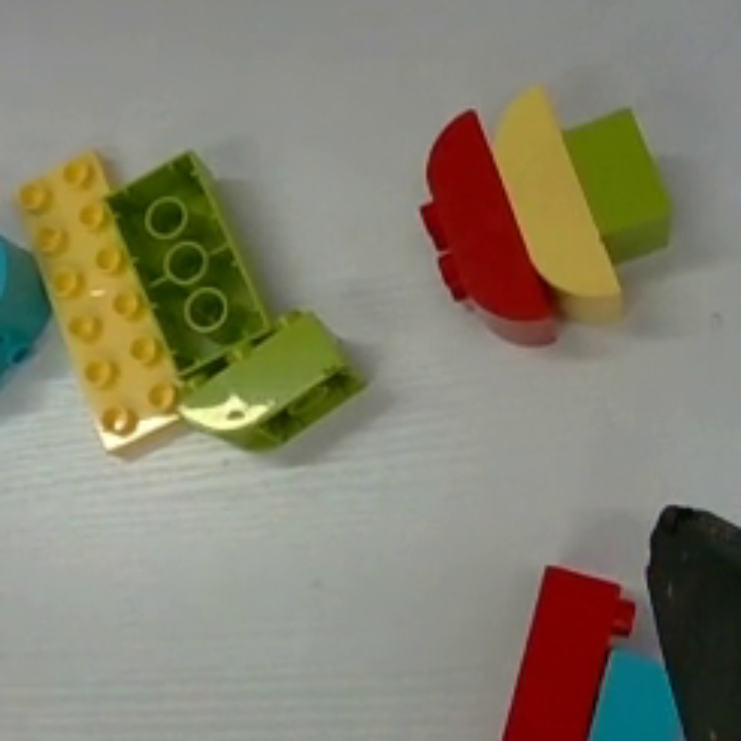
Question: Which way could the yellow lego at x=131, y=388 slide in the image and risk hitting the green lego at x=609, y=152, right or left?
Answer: Right.

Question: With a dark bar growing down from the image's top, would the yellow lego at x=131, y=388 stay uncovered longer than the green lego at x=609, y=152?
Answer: Yes.

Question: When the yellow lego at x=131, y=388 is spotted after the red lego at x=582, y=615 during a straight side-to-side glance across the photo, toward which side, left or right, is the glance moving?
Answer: Left.

